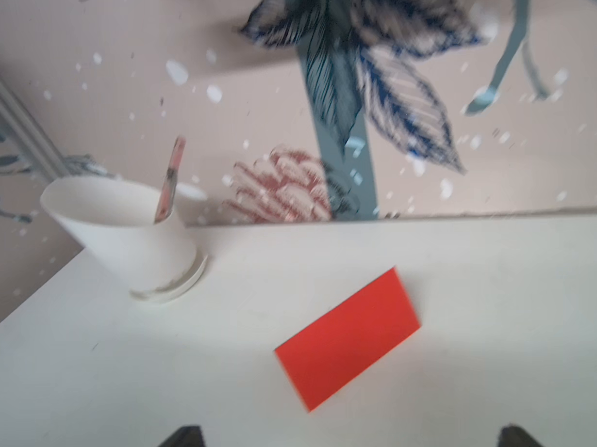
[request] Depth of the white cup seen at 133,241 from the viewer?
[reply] 41.6 cm
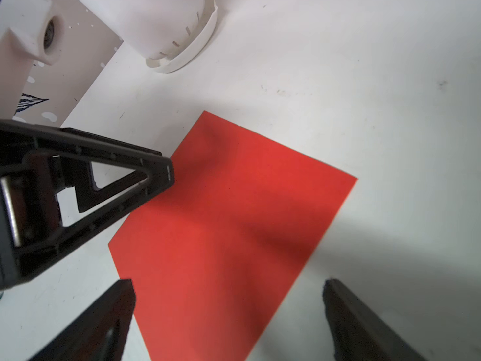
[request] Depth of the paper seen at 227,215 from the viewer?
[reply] 14.8 cm
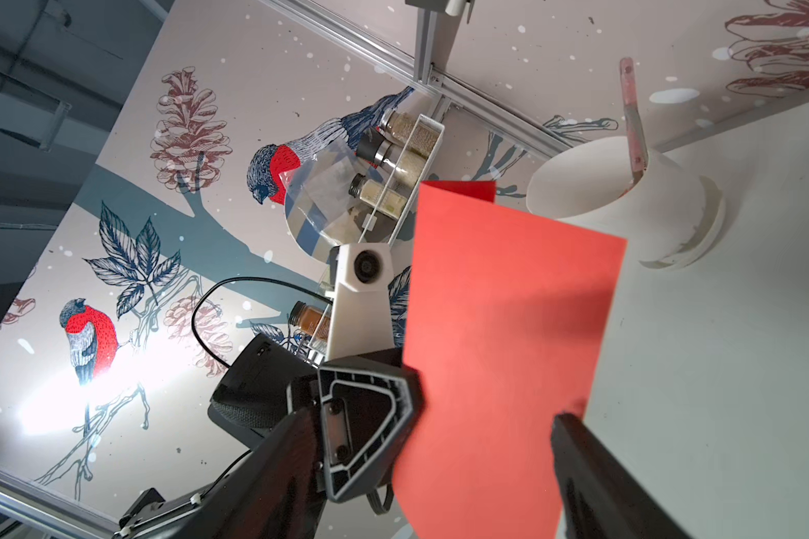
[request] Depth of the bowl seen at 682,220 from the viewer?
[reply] 37.1 cm
